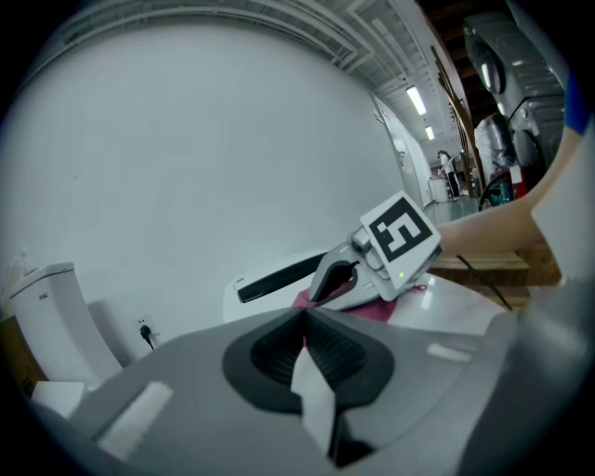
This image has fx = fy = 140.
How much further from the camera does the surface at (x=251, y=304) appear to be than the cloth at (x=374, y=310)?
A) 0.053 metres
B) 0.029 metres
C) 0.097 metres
C
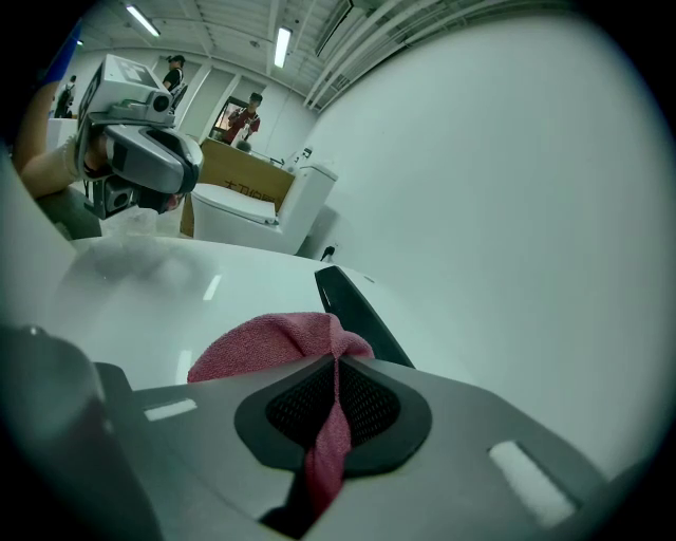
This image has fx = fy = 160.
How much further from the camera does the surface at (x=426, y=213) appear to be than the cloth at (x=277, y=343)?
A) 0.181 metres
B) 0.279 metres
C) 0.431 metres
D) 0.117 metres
B
